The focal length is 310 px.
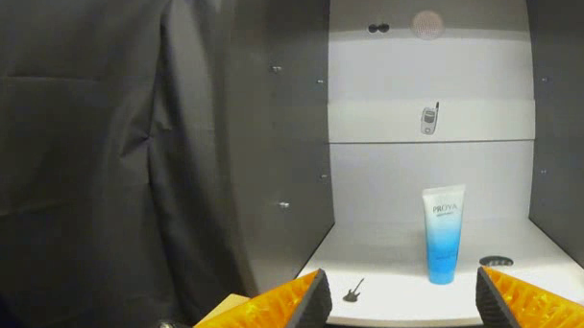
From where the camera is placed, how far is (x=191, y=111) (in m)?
0.88

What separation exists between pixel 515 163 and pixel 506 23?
0.28 metres

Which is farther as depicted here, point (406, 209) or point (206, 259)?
point (206, 259)

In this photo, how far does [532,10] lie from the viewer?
0.34 metres

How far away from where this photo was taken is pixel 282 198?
1.136 feet

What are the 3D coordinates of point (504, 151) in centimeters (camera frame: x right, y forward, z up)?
(33.2, 41.6, 2.0)

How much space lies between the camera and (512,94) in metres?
0.40

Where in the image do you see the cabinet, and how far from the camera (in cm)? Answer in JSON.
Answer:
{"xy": [276, 102], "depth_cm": 32.8}

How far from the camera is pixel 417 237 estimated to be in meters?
0.44

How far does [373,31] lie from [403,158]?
0.25m

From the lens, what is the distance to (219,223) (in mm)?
835

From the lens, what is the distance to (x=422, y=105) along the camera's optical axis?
1.496ft

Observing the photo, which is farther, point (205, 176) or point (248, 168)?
point (205, 176)

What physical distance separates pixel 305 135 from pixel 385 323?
0.28 meters

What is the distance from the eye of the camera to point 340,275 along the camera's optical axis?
14.27 inches

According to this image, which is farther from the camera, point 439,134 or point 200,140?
point 200,140

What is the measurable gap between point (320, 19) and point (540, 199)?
0.48m

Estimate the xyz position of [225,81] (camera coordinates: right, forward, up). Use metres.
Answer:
(-0.057, 0.240, 0.072)
